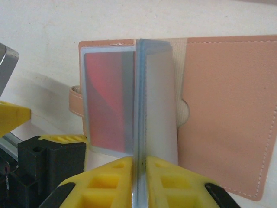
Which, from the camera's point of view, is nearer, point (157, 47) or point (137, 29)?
point (157, 47)

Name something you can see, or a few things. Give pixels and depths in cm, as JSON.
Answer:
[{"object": "red card", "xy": [106, 104], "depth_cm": 14.5}, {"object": "card holder", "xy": [221, 112], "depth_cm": 10.9}]

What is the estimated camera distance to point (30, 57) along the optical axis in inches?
7.92

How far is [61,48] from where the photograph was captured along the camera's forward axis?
17.5 centimetres

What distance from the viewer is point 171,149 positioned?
0.108 m

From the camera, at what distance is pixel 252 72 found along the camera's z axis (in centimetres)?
9.8

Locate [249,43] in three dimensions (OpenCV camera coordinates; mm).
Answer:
(68, -36, 101)

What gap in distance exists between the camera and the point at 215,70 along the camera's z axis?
0.359 feet

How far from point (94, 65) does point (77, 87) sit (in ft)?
0.113

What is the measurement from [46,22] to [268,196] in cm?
24.5

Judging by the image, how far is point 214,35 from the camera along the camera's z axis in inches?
4.35

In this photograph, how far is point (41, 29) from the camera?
0.184m

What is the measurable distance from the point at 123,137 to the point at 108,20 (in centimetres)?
10.0

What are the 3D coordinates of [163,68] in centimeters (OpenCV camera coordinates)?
(1.5, -2.1, 10.0)

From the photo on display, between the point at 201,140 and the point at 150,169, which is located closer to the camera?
the point at 150,169

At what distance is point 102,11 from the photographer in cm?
14.5
